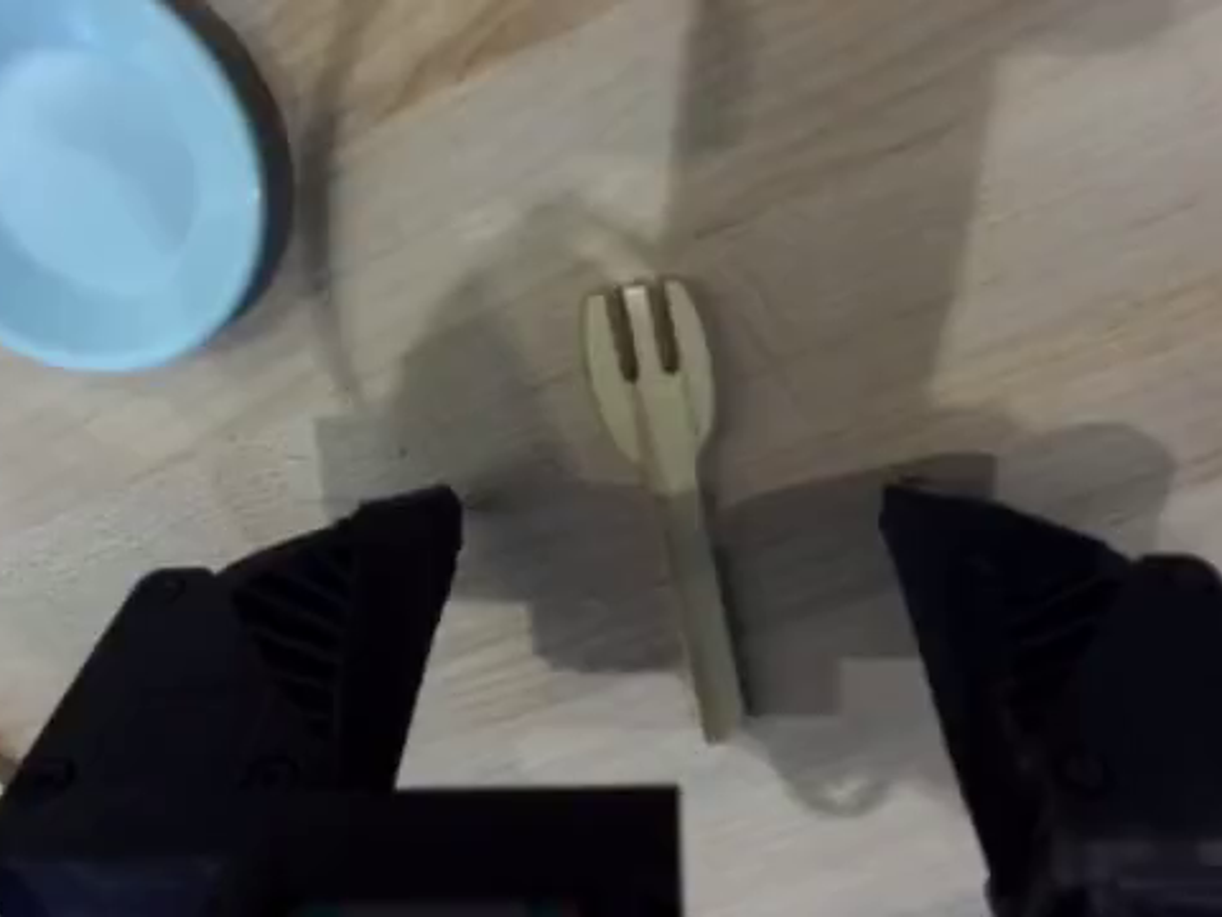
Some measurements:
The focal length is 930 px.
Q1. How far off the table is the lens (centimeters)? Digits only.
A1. 18.9

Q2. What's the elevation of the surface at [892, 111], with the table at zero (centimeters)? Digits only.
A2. 0.0

